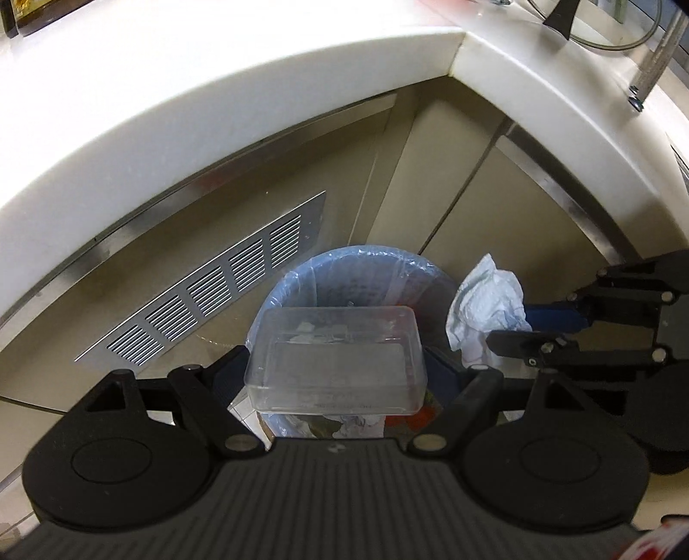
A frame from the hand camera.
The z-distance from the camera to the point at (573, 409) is 6.6 cm.
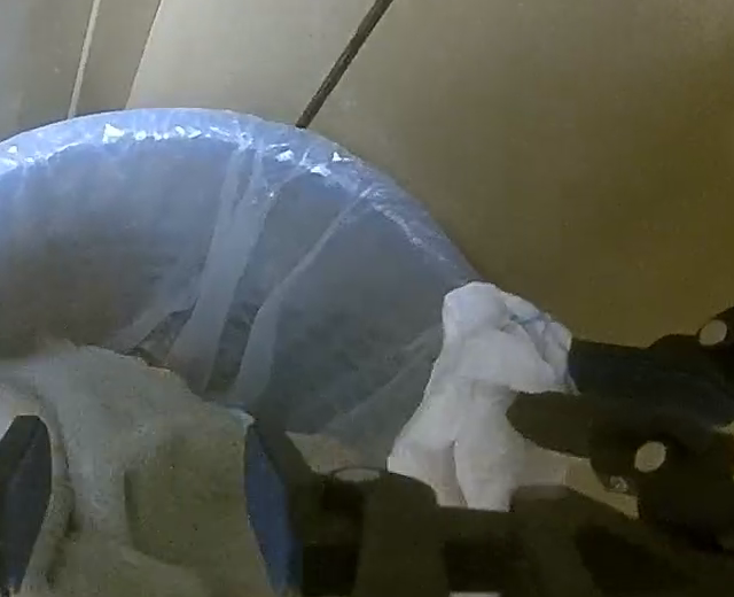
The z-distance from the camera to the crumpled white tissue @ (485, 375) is 21.8 cm.
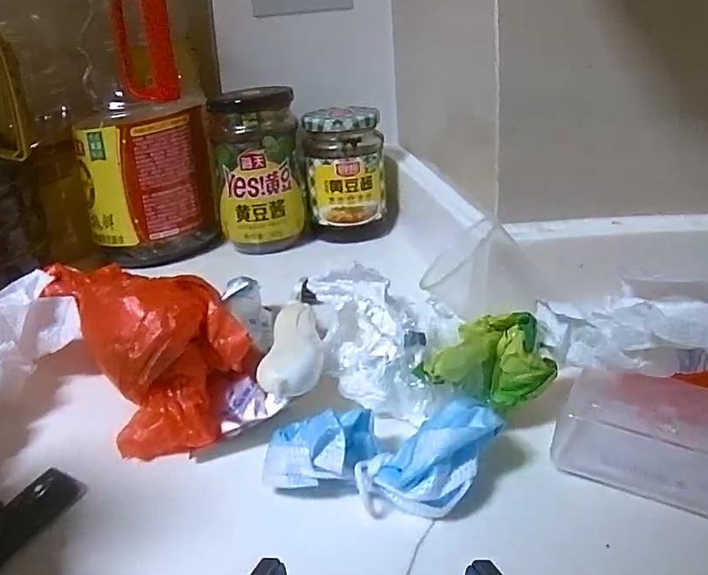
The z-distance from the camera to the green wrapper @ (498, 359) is 26.6 cm.
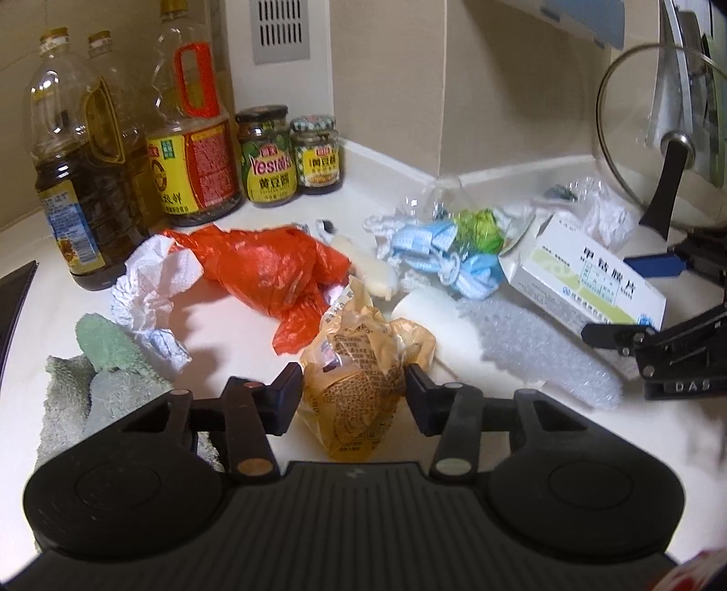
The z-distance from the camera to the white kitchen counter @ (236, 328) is 25.5 cm.
